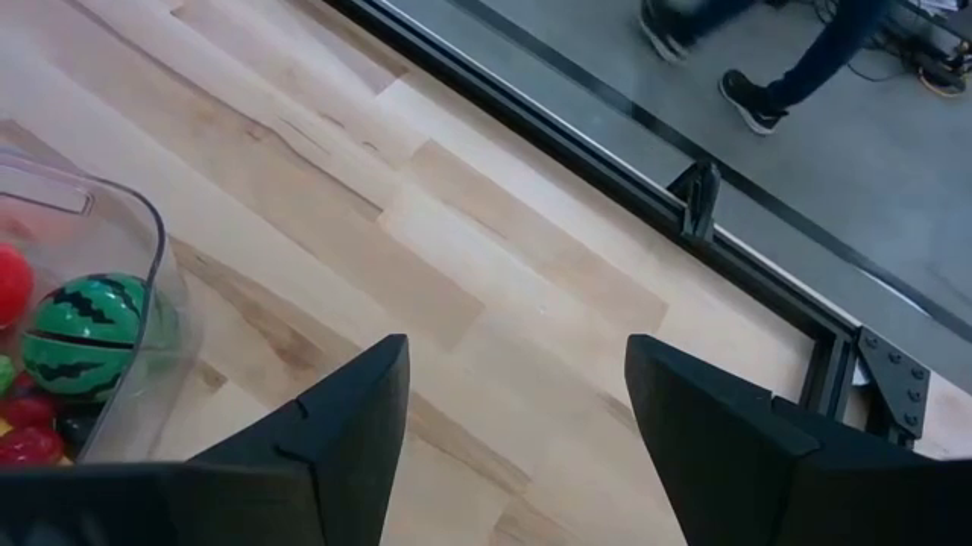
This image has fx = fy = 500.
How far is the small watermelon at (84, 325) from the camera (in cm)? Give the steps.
Actual size ≈ 5.5 cm
Opposite edges: (65, 395), (98, 275)
Apparent size = √((98 - 65)² + (395 - 275)²) = 124 px
Distance = focal length · actual size / apparent size = 500 · 5.5 / 124 = 22.2 cm
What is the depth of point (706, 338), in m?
0.364
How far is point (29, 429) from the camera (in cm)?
22.0
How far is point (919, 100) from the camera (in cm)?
215.1
